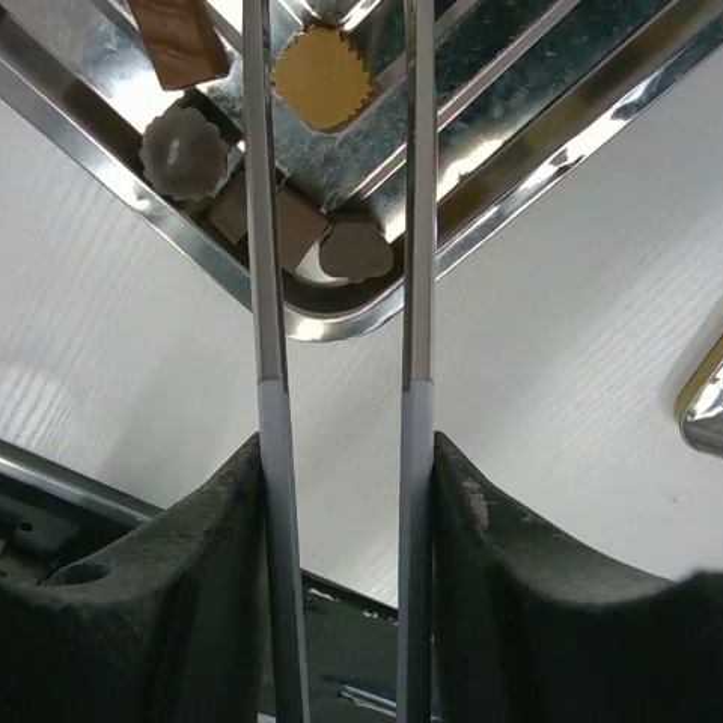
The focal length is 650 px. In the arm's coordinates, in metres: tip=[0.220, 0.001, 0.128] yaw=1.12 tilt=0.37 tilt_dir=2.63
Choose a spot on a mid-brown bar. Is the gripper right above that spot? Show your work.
Mid-brown bar: at (176, 30)
Where the gripper would land: (345, 274)
Error right in the image ≈ -0.050 m
Error up in the image ≈ 0.081 m
Image right, in the arm's axes = (cos(yaw), sin(yaw)) = (cos(1.12), sin(1.12)) = (0.436, 0.900)
Image up, in the arm's axes = (-sin(yaw), cos(yaw)) = (-0.900, 0.436)
Move = error right · image right + error up · image up = -0.050 · (0.436, 0.900) + 0.081 · (-0.900, 0.436) = (-0.095, -0.010) m
Goal = tip + move = (0.220, 0.001) + (-0.095, -0.010) = (0.125, -0.009) m
Length of the move = √((-0.095)² + (-0.010)²) = 0.096 m
Lined up (within 0.02 m)? 0.096 ≥ 0.02, so no
